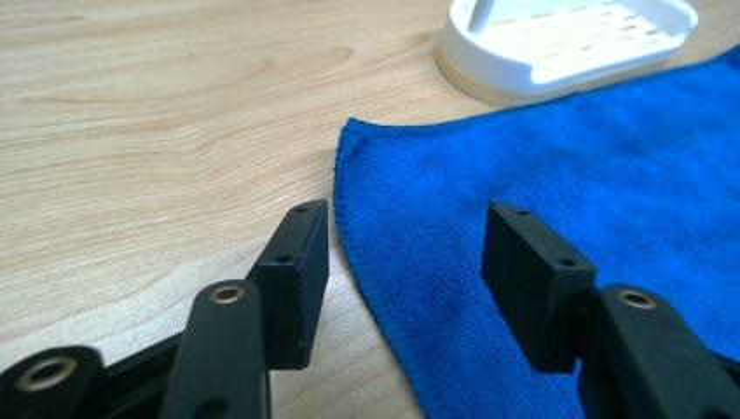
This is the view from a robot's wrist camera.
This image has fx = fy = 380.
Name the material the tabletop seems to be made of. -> Light wood or wood-look laminate
How far is point (711, 27) from where the picture was taken in cm? -> approx. 28.6 centimetres
For this photo, is point (377, 377) or point (102, 84) closer to the camera? -> point (377, 377)
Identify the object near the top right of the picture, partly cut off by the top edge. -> It is a white, tray-like holder with rounded ends, a slotted surface and an upright post.
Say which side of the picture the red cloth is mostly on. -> The cloth is mostly on the right side, but it is blue, not red.
From the camera, how far is point (545, 360) in cm? -> approx. 7.6 centimetres
